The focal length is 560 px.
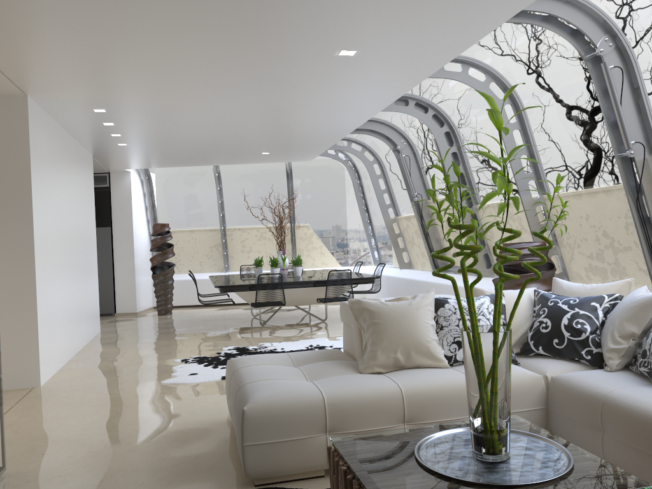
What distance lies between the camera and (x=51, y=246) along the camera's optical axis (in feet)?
20.7

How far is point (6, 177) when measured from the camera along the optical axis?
219 inches

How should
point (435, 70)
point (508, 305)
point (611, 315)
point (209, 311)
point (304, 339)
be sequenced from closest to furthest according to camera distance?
point (611, 315), point (508, 305), point (435, 70), point (304, 339), point (209, 311)

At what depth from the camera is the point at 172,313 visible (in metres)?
11.3

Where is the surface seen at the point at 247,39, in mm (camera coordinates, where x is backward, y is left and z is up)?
(-4331, 603, 1575)

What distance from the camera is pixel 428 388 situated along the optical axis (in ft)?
10.7

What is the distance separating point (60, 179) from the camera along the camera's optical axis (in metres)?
6.90

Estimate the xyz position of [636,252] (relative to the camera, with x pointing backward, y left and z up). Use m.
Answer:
(-5.28, -2.90, -0.07)

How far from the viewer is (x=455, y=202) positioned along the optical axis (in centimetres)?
231

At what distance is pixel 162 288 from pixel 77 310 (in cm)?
351

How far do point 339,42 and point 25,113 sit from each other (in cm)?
329

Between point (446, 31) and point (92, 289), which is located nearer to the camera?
point (446, 31)

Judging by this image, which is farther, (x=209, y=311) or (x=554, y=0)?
(x=209, y=311)

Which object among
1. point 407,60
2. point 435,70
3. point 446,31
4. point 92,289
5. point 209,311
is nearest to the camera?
point 446,31

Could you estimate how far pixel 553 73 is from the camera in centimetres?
555

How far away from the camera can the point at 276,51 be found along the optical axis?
463 centimetres

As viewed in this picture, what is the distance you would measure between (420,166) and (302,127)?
7.80 feet

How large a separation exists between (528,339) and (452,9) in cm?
233

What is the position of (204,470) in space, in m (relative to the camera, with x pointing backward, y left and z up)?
(-3.35, 0.72, -1.34)

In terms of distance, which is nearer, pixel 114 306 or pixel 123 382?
pixel 123 382

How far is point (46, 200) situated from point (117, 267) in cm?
543

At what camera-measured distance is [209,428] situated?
4.12 meters

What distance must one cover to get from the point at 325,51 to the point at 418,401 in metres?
2.95
